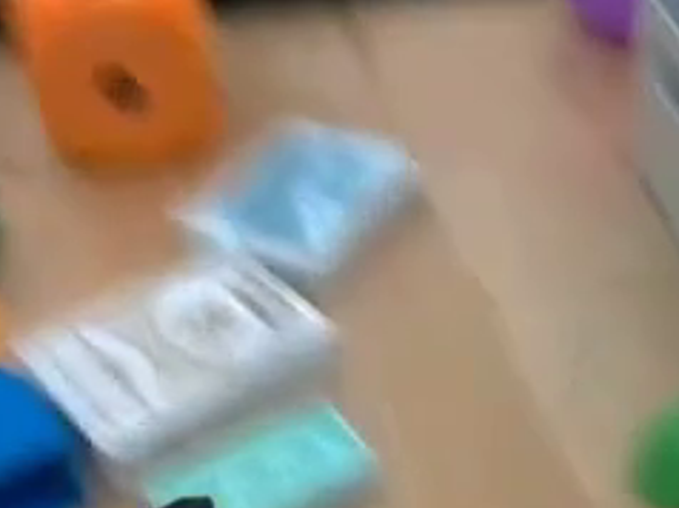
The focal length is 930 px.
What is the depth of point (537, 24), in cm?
54.6
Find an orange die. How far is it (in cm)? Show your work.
Pixel: (104, 7)
Edges: (26, 70), (209, 29)
Size in the image = √((209 − 26)² + (70 − 29)²) = 188 px
Real size ≈ 8.1 cm
Distance from the camera = focal length × real size ÷ size in the image = 930 × 8.1 ÷ 188 = 40.1 cm
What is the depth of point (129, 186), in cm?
42.4
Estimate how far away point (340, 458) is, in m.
0.285
